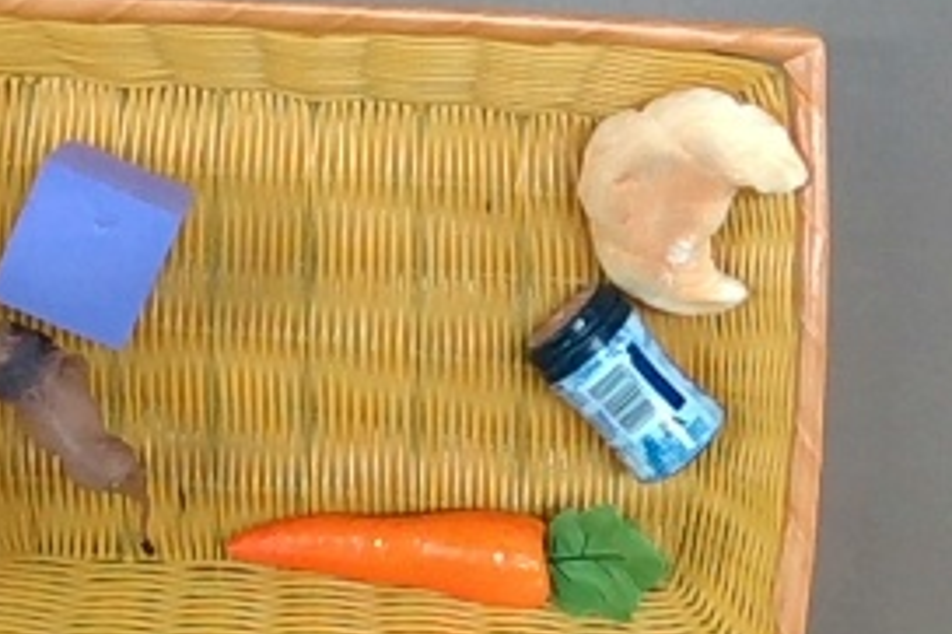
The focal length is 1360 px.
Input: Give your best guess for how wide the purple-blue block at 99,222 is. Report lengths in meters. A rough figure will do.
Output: 0.06 meters
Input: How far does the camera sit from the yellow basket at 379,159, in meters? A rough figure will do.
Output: 0.59 meters
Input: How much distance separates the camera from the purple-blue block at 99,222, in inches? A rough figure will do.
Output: 21 inches
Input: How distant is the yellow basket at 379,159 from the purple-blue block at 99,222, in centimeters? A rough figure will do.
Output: 13 centimeters
